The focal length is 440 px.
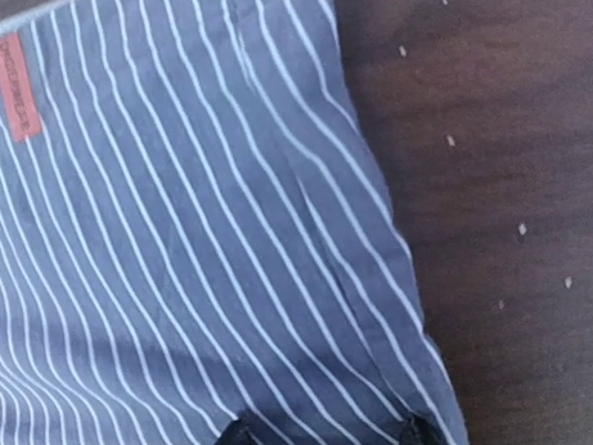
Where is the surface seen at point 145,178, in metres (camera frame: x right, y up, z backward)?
(-0.035, 0.010, -0.096)

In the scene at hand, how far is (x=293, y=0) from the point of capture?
90 millimetres

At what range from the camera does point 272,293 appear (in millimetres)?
94

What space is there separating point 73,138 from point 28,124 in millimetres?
17

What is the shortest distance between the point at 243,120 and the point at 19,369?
96 millimetres

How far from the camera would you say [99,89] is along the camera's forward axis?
0.316 feet

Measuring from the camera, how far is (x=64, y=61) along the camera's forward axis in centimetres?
9.8

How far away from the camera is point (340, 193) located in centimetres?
9.1

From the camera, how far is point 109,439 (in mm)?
104

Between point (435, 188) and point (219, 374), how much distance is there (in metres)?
0.065

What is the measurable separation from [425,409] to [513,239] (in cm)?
4.4

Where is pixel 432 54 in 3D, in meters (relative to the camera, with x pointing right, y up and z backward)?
(0.030, 0.037, -0.089)

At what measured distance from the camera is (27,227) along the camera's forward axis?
0.336ft

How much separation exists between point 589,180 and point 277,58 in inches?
3.03

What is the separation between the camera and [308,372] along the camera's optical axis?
3.70 inches

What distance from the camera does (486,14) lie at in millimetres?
87

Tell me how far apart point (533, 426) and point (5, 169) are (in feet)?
0.504

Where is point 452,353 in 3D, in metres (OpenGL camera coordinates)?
(0.035, -0.030, -0.092)
